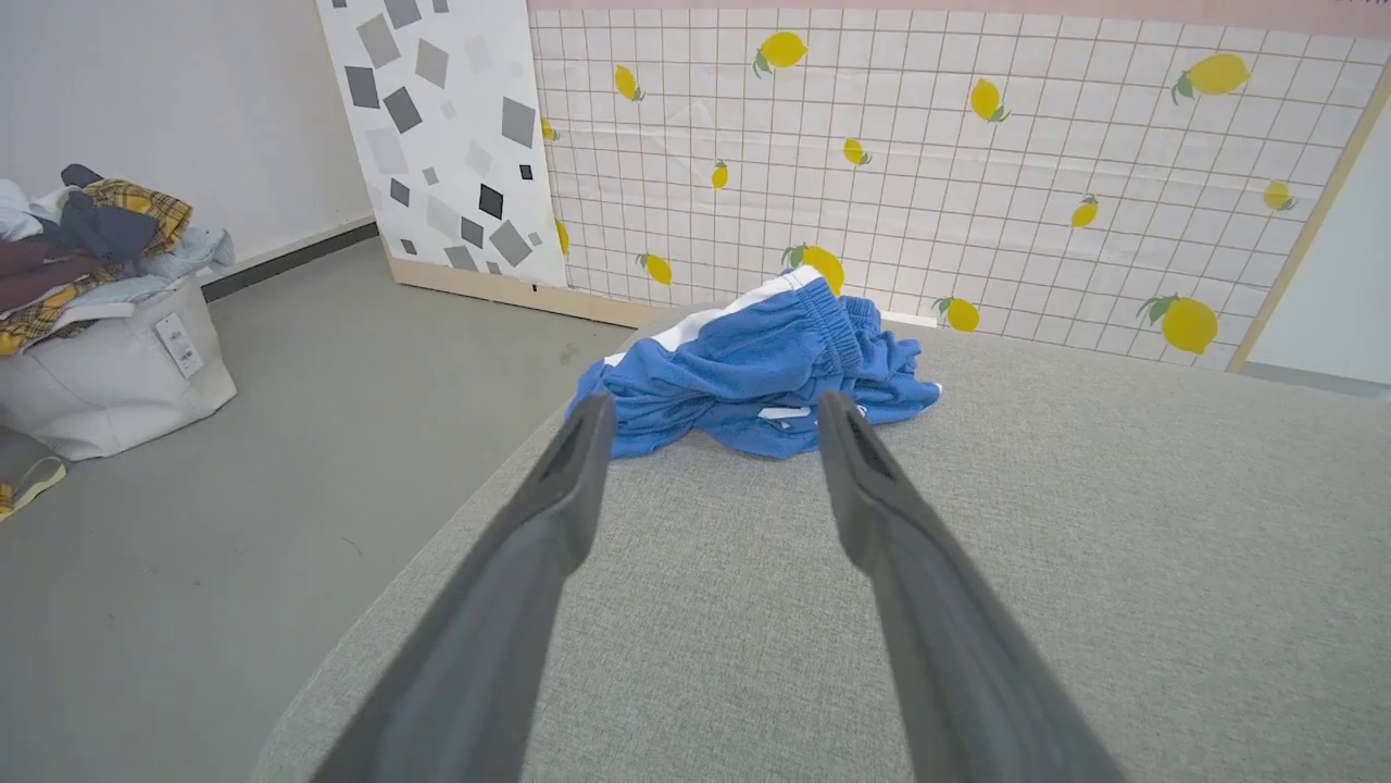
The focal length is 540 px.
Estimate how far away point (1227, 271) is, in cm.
76.7
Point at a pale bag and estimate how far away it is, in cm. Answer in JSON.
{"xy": [108, 370], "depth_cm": 87.3}
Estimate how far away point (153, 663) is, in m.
0.63
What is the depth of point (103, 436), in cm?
92.1
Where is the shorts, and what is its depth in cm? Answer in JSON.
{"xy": [762, 370], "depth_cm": 30.4}
